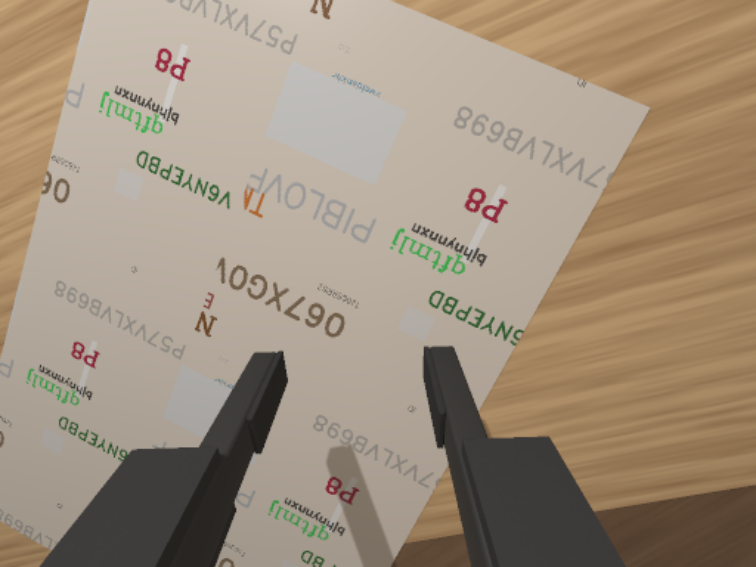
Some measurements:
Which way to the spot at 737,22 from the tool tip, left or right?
Right
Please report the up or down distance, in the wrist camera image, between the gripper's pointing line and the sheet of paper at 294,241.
32 millimeters up
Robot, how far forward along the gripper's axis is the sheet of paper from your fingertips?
37 millimeters
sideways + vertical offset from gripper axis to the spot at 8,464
181 millimeters left; 83 millimeters down
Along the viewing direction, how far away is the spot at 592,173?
117 millimeters
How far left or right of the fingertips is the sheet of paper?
25 millimeters left
